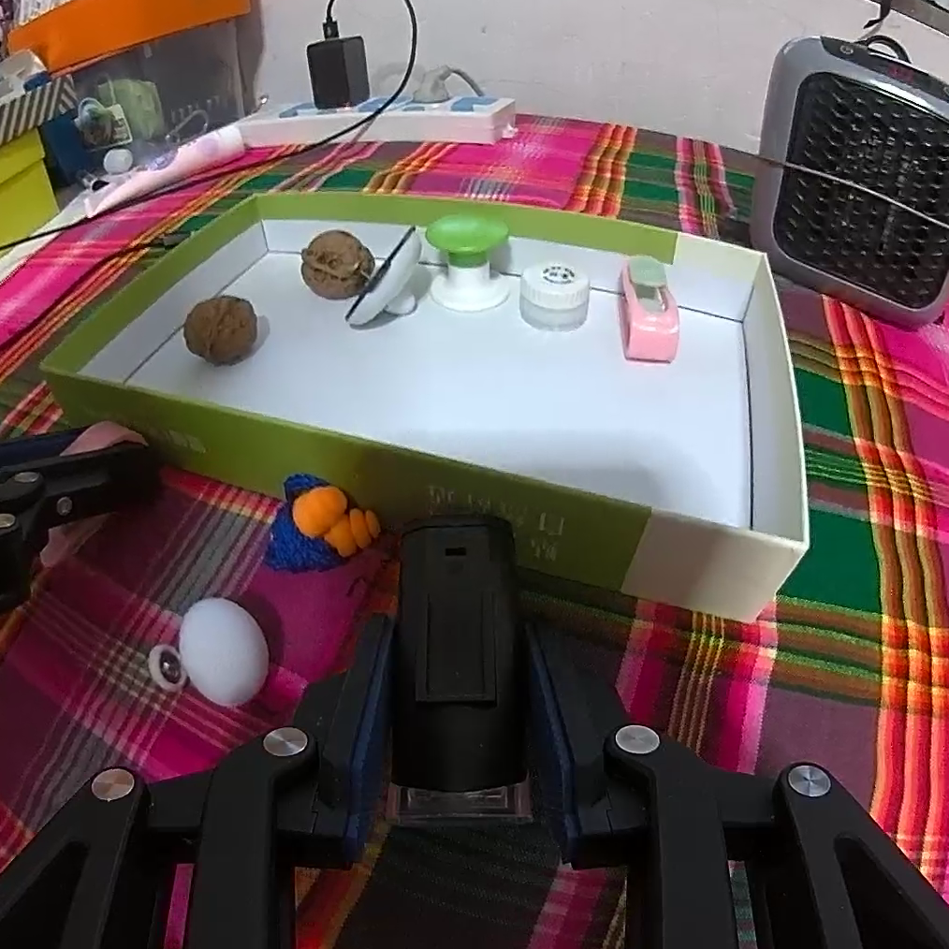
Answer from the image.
If the pink toy car and the grey fan heater swapped places, would the pink toy car end up farther left in the picture?
no
From the camera, which is not to the left of the other, the blue-orange knitted toy or the green-topped knob?
the green-topped knob
After a horizontal flip of the picture, which one should I tell a viewer is the leftmost, the pink toy car or the blue-orange knitted toy?
the pink toy car
A helper must lay a rope straight from the camera to one object. Which requires the shortest rope, the black block located at [457, 635] or the pink toy car?
the black block
In a camera coordinate system whose z axis points into the scene, would the green-topped knob sit at a higher z than the blue-orange knitted toy?
yes
If the image were rotated by 180 degrees, would the black block located at [457, 635] lie to the right or left of the grey fan heater?
right
